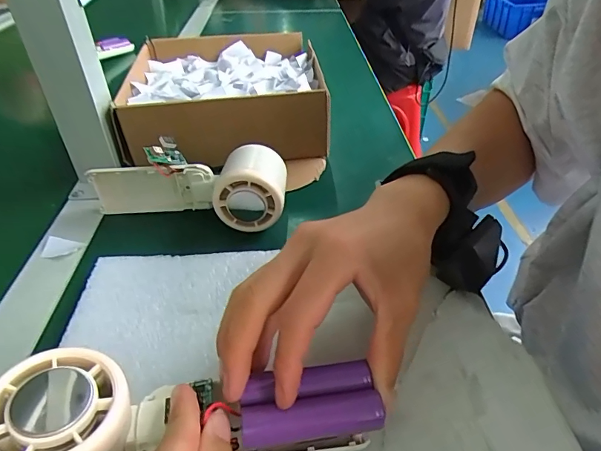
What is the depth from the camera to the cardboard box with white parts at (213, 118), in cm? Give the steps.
Edge pixels: (114, 110), (330, 110)
Real size across the line of sight ~ 24.3 cm
Size in pixels = 330 - 114 = 216 px
Focal length ~ 420 px
Distance from the camera = focal length * real size / size in pixels = 420 * 24.3 / 216 = 47.2 cm
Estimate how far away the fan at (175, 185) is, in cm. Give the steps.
Edge pixels: (101, 211), (286, 181)
Real size across the line of sight ~ 15.8 cm
Size in pixels = sqrt((286 - 101)**2 + (211 - 181)**2) = 187 px
Distance from the camera = focal length * real size / size in pixels = 420 * 15.8 / 187 = 35.5 cm
